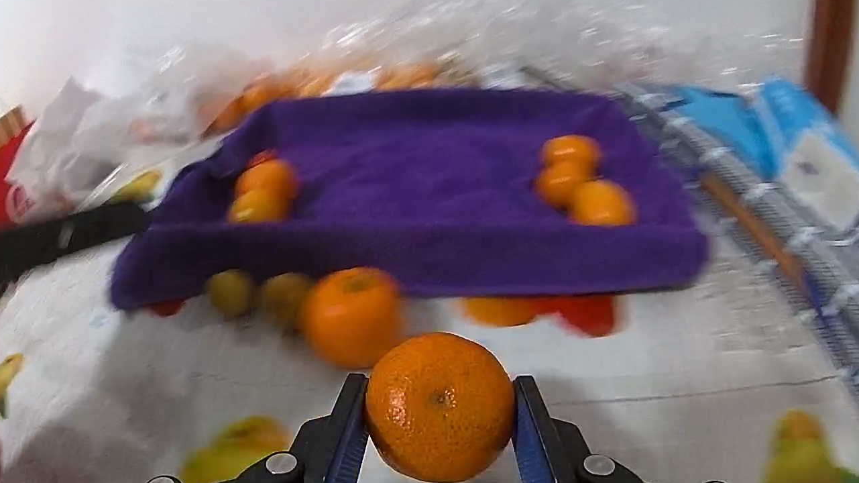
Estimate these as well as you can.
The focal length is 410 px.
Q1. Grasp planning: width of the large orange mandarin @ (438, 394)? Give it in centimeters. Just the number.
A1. 3.9

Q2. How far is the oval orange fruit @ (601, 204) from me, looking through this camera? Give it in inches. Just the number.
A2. 8.0

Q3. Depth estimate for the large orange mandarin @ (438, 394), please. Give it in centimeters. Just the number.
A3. 10.0

